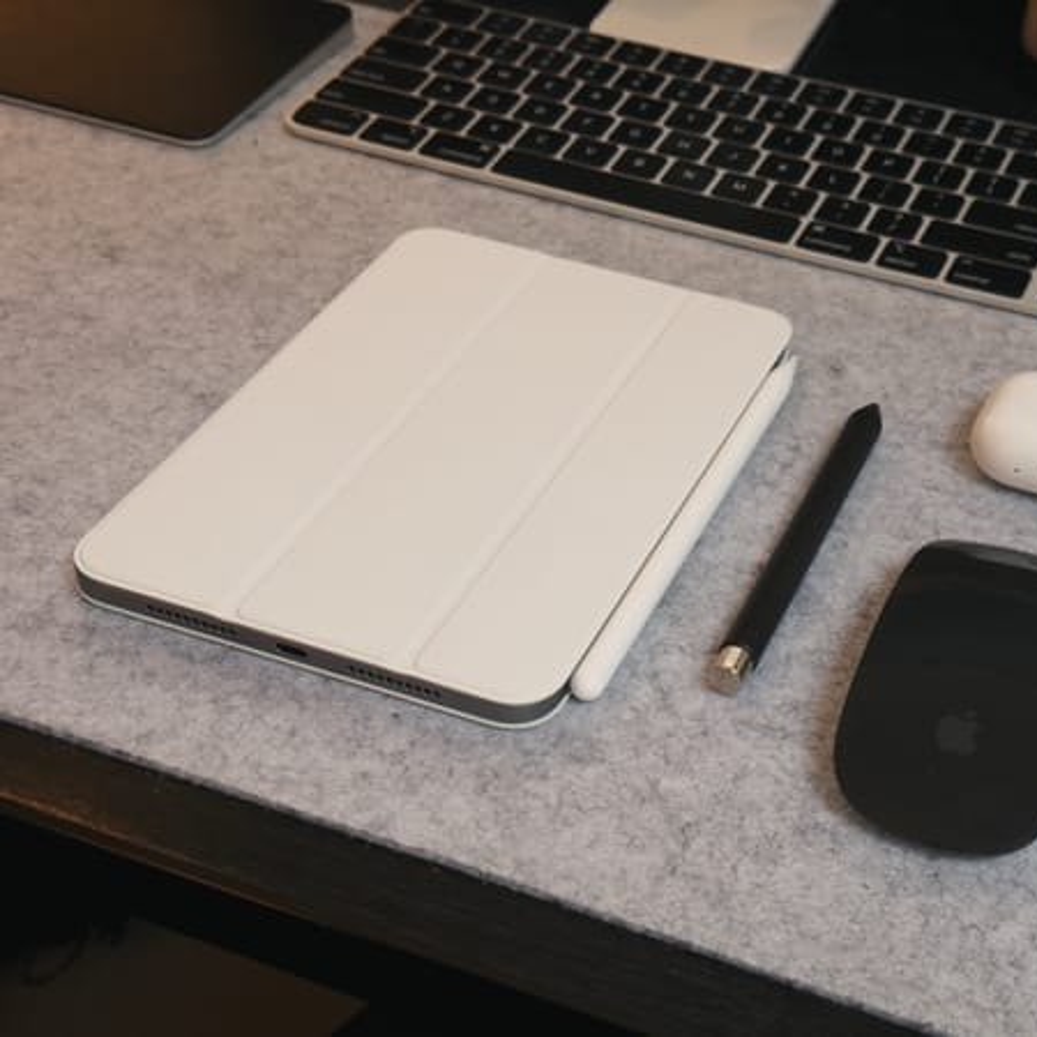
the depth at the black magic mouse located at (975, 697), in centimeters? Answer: 60.3 centimetres
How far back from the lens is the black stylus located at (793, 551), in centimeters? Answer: 65.1 centimetres
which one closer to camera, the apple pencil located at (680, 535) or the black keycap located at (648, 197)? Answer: the apple pencil
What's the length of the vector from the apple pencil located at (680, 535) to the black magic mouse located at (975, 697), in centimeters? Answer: 9.1 centimetres
